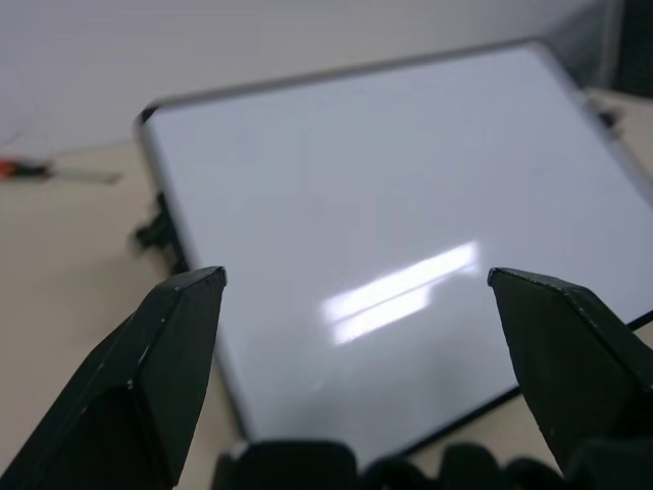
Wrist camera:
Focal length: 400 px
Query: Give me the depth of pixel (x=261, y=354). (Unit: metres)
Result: The depth is 0.167m.
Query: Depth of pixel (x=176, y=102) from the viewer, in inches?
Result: It's about 7.8in away.
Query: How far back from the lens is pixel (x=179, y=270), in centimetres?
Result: 17.4cm or so.
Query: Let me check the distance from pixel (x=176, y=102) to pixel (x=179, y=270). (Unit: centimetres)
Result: Somewhere around 8.6cm.
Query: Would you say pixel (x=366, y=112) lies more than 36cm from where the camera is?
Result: no
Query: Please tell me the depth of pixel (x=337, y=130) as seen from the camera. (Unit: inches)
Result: 8.5in.
